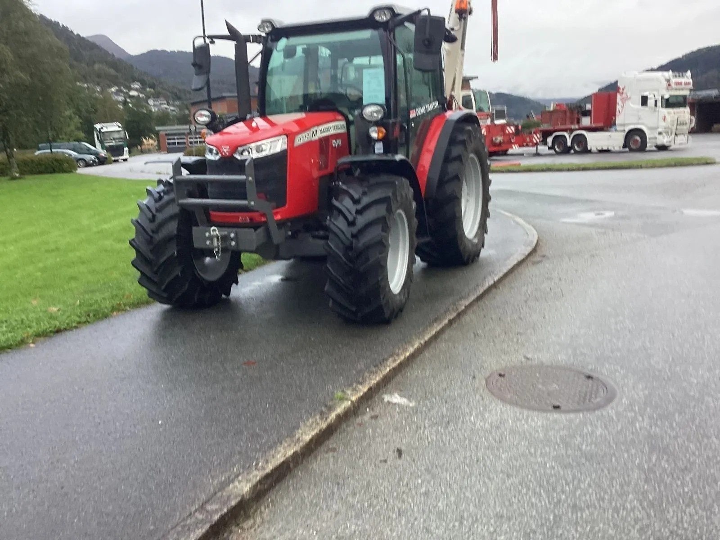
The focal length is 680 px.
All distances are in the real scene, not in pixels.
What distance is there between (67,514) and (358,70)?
4865mm

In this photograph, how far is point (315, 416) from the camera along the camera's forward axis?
14.0 feet

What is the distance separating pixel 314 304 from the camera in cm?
701

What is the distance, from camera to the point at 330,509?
3387 mm

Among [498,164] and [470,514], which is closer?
[470,514]

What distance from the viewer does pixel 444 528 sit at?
126 inches

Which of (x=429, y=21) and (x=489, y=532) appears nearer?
(x=489, y=532)

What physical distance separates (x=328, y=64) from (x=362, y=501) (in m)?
4.65

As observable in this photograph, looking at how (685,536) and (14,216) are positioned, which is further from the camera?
(14,216)

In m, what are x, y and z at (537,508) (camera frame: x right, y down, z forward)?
(0.88, 1.18, 3.34)

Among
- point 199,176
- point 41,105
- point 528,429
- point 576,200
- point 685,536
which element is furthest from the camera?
point 41,105

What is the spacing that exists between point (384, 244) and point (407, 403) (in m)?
1.58

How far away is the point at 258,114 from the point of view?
23.5 feet

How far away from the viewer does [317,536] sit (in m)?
3.18

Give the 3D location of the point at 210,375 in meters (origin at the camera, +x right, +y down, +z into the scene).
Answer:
(-1.13, 0.80, 5.15)

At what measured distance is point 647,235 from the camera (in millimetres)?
10180

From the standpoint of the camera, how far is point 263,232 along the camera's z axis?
5805 millimetres

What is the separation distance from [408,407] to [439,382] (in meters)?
0.50

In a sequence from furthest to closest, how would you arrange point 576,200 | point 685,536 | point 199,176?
point 576,200 → point 199,176 → point 685,536

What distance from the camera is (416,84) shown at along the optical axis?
7.36m

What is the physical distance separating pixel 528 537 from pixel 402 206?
3.57 metres

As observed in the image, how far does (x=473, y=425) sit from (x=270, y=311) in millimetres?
3098

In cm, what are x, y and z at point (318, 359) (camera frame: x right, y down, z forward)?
(-33, 71, 536)
